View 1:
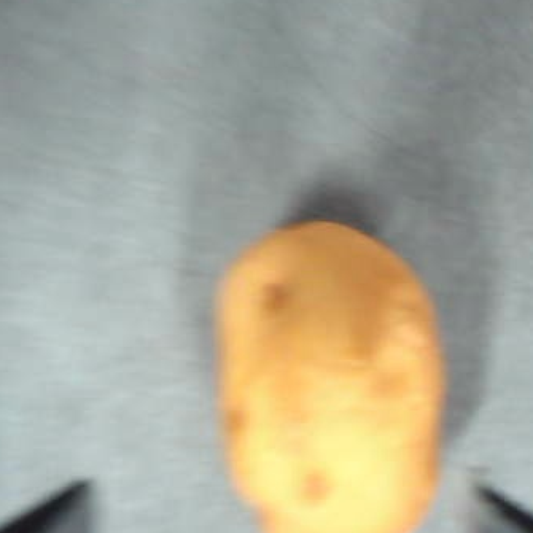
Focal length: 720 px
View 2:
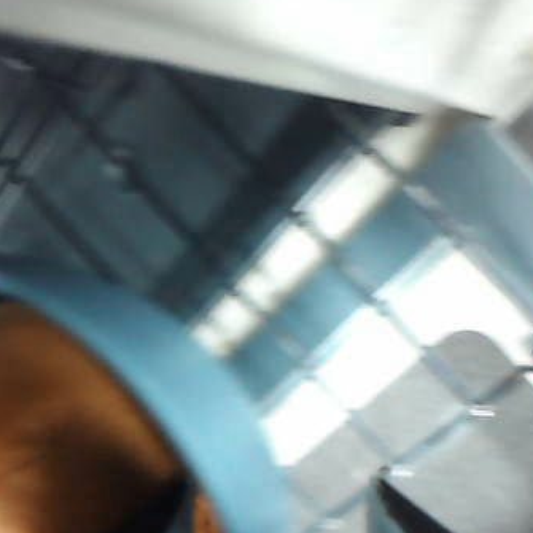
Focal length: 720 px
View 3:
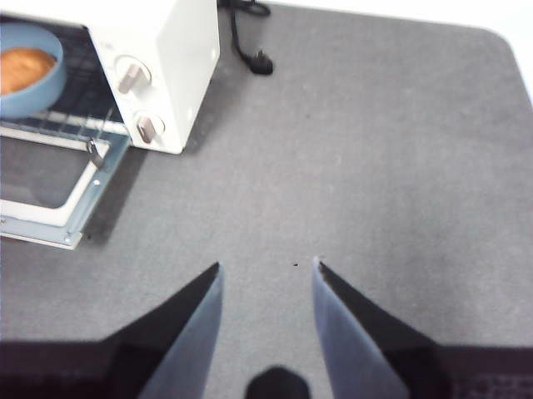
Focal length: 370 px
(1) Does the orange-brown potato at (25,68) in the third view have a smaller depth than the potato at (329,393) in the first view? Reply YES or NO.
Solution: NO
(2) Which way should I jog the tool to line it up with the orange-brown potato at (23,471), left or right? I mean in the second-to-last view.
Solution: left
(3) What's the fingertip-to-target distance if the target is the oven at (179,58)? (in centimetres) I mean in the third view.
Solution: around 34.5 centimetres
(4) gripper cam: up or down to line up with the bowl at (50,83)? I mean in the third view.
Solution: up
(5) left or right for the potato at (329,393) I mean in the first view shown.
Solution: right
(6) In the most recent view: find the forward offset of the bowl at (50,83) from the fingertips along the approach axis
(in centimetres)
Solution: around 30.4 centimetres
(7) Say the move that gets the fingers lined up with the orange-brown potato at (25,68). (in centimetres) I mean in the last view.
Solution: left: 26.3 centimetres, then up: 5.7 centimetres
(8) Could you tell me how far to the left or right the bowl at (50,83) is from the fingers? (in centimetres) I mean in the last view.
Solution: left: 23.6 centimetres
